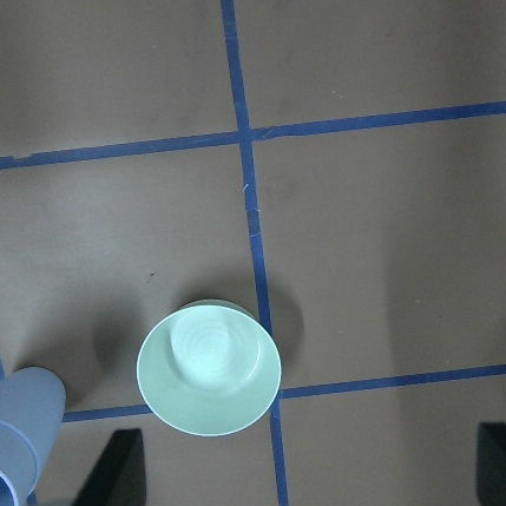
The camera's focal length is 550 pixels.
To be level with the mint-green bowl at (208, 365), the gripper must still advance 12.9 inches.
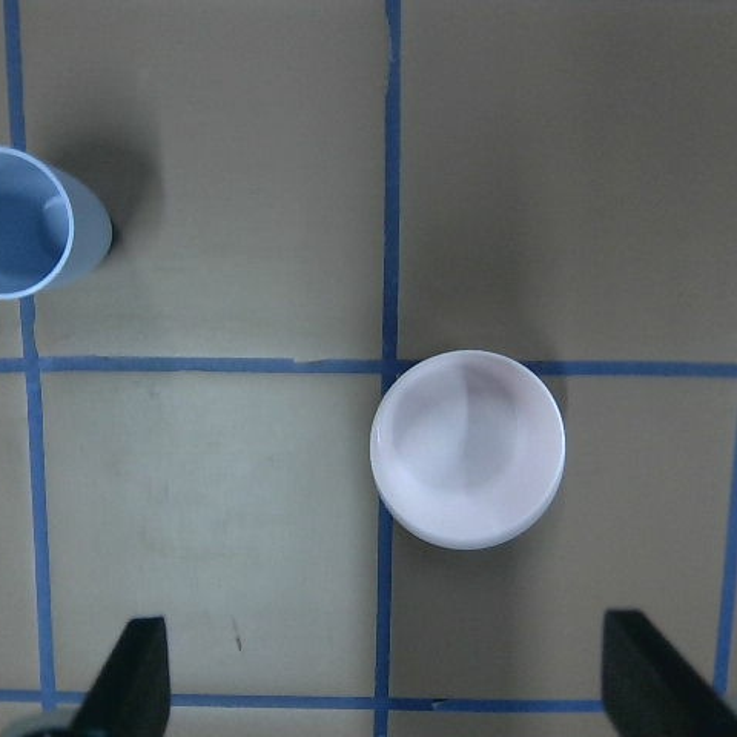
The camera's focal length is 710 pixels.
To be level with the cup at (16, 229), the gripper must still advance 11.6 inches.
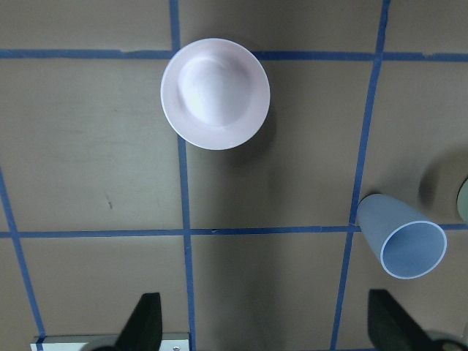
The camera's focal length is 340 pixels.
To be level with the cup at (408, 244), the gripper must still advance 10.6 inches.
